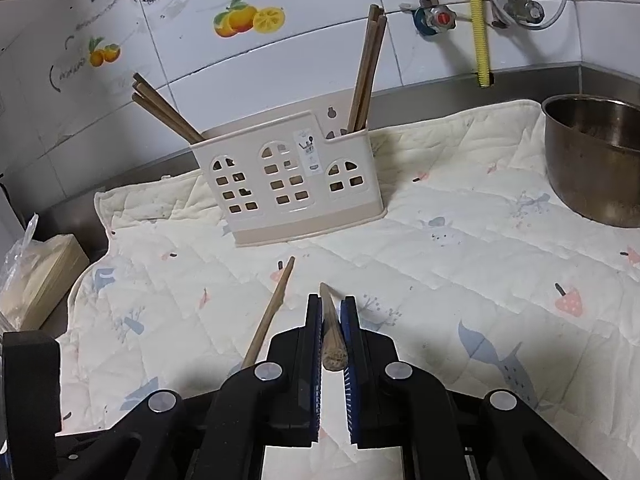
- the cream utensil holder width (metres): 0.187
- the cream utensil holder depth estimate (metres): 0.371
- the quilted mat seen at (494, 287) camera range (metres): 0.254
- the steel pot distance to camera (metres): 0.216
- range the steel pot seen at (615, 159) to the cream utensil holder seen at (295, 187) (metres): 0.329
